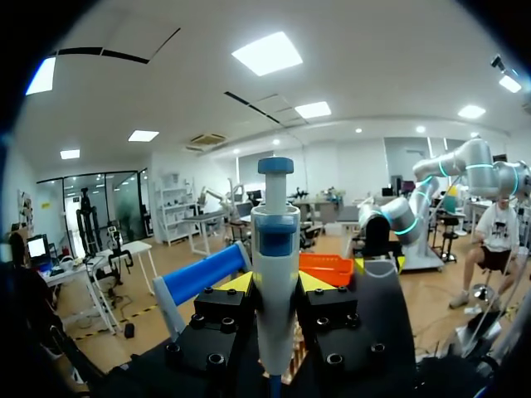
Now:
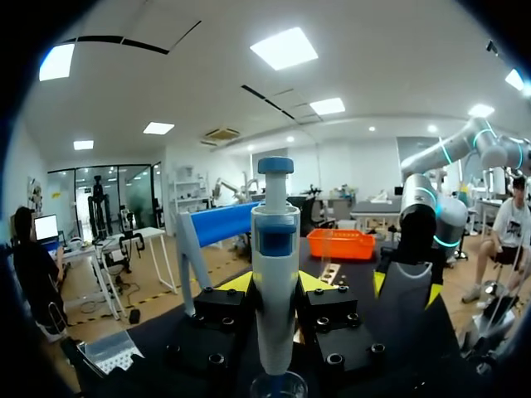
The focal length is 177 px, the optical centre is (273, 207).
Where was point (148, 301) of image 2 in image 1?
[140, 314]
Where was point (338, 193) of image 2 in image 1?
[325, 196]
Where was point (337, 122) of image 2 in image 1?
[323, 125]
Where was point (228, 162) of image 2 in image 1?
[214, 167]
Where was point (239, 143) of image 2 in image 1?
[225, 148]
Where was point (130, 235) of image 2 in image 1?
[119, 253]
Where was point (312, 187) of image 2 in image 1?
[298, 190]
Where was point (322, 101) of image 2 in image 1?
[307, 105]
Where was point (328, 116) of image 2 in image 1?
[314, 119]
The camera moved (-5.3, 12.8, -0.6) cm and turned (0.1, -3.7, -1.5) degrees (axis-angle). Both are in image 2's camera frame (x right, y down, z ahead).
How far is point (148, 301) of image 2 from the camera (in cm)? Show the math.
In image 1: (140, 314)
Lens distortion: too large to triangulate
Estimated depth: about 135.8 cm
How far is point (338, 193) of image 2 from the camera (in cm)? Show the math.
In image 1: (325, 196)
Lens distortion: small
Corrected for the turn = (325, 196) rotated by (-0.1, 3.7, 1.5) degrees = (338, 198)
Shift in y = 198 - 193 = 5 px, too small to triangulate
Estimated depth: about 414.7 cm
